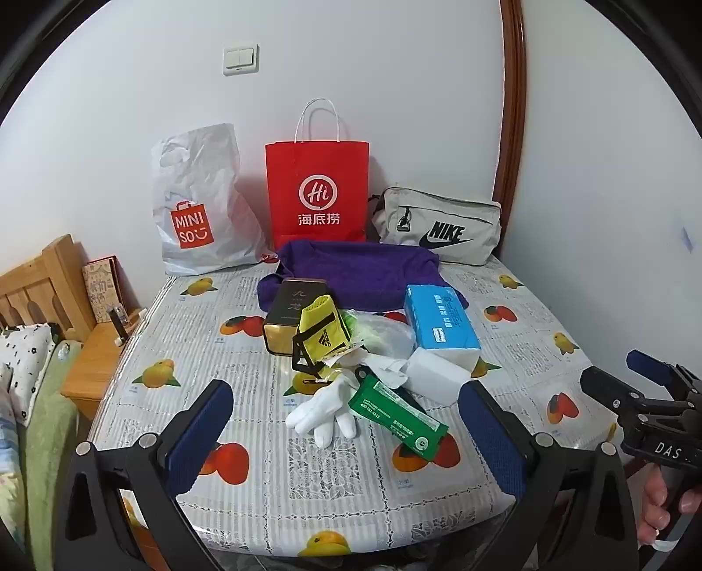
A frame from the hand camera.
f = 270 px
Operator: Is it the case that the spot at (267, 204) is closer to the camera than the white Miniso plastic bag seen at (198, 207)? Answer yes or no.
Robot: no
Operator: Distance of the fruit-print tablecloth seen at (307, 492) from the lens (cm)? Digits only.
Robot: 23.1
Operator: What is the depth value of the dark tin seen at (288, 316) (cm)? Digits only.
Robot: 36.6
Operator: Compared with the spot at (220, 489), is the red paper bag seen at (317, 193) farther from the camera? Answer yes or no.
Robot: yes
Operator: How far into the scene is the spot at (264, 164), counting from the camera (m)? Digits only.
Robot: 0.606
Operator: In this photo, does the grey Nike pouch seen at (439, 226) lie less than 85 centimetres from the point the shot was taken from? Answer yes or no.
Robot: yes
